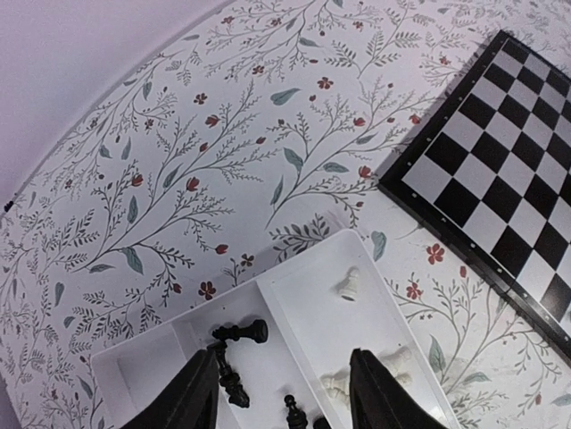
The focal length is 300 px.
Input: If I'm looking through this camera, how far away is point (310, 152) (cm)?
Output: 27.7cm
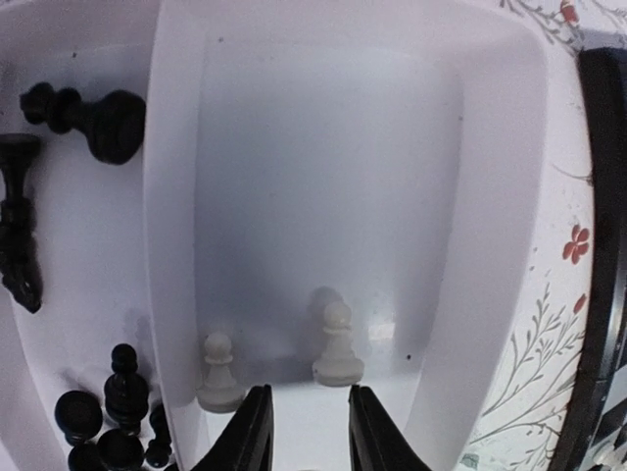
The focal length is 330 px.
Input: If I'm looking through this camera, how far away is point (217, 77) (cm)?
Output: 8.4cm
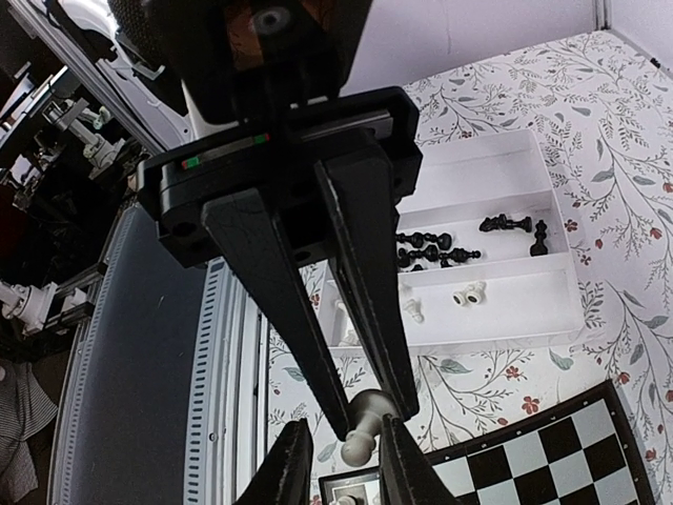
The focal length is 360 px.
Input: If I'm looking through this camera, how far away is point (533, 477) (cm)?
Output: 22.1cm
